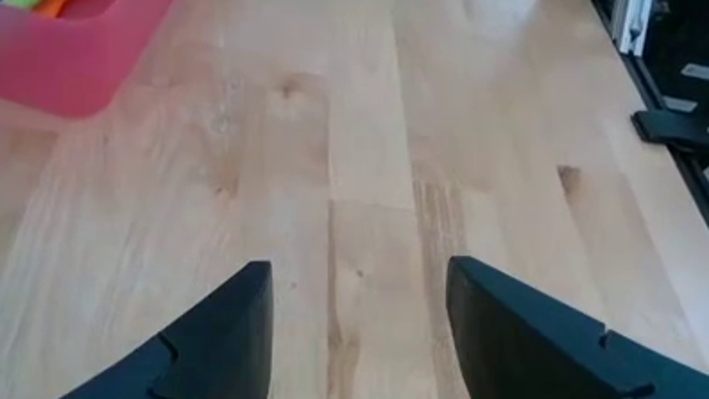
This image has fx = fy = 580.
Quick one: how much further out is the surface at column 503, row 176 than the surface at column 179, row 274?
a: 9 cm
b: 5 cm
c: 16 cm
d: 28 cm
a
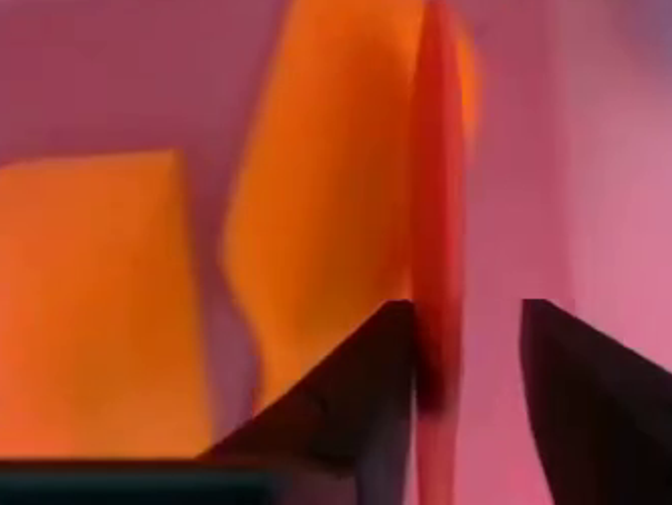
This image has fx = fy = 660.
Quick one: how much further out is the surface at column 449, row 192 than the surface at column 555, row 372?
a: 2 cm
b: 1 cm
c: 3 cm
c
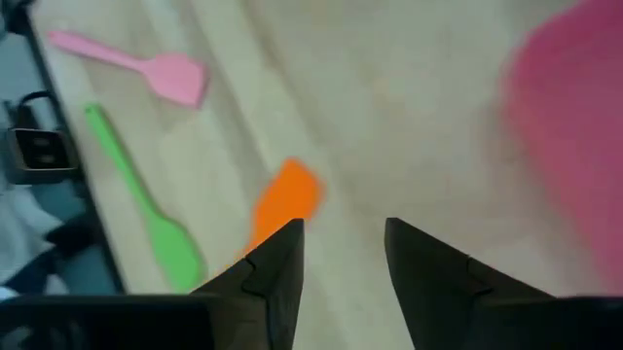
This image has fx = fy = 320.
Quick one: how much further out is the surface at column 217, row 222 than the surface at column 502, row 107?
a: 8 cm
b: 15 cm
a
